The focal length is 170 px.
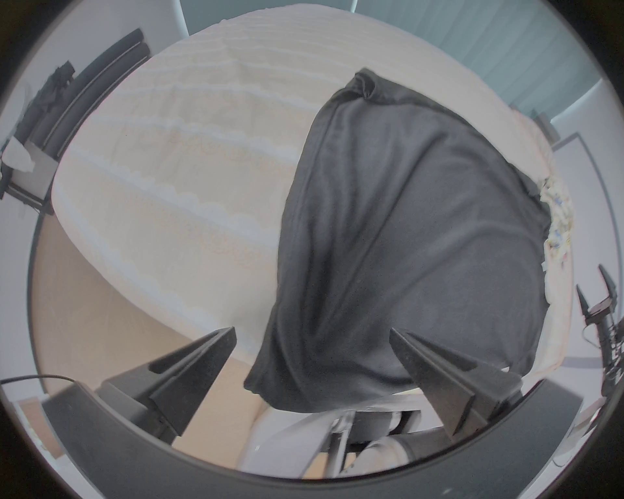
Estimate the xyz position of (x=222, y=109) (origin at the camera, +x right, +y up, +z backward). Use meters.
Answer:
(-0.100, 0.158, -0.142)

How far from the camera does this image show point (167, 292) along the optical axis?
0.11 metres

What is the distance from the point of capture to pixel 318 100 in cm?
15.7

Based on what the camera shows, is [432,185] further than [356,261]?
Yes

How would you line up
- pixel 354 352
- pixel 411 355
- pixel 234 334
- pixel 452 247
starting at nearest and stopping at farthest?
pixel 411 355, pixel 234 334, pixel 354 352, pixel 452 247

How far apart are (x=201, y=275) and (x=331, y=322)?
106 millimetres

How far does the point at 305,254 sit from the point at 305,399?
0.379 feet

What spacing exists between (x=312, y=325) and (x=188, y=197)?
0.486 ft

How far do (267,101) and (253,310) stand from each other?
0.703ft

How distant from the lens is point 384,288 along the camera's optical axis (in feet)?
0.41

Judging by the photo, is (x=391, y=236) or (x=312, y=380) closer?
(x=312, y=380)

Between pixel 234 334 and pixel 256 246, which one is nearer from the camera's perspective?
pixel 234 334

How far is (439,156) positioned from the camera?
162 mm

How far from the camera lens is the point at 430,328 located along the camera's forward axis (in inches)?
4.89

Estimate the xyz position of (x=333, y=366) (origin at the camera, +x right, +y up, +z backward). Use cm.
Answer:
(1.7, -9.0, -11.3)

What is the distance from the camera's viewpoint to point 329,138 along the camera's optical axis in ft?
0.48

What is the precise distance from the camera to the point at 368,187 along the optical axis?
0.14 metres

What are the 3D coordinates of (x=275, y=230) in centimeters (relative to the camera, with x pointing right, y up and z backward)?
(-2.8, 1.5, -12.7)

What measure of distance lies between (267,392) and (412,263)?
15.8 centimetres

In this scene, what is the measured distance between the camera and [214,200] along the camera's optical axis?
0.412ft

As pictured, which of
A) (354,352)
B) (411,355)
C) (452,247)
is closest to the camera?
(411,355)

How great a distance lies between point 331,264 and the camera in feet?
0.41

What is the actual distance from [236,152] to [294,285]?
12.9 cm
